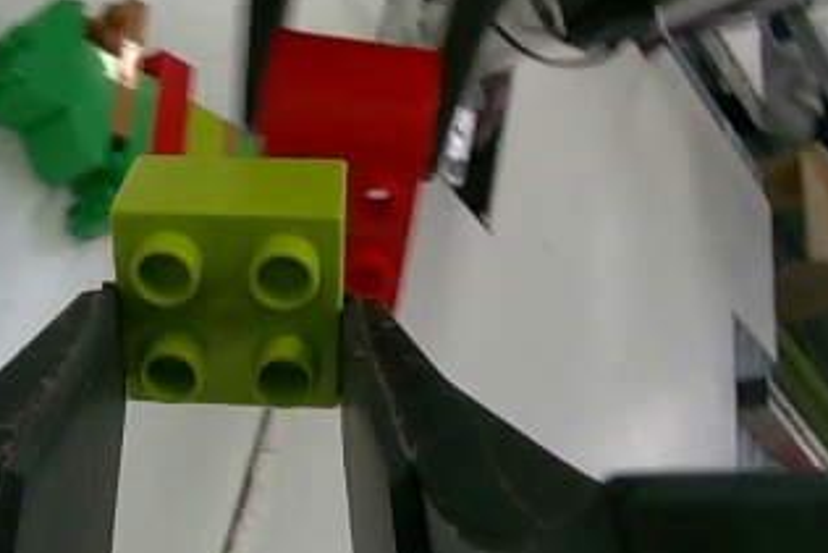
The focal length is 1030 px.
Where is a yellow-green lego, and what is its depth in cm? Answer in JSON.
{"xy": [226, 245], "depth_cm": 13.7}
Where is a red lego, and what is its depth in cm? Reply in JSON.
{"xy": [341, 100], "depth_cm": 20.1}
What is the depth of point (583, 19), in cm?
58.1
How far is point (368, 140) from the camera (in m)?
0.202
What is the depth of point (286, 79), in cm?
20.3
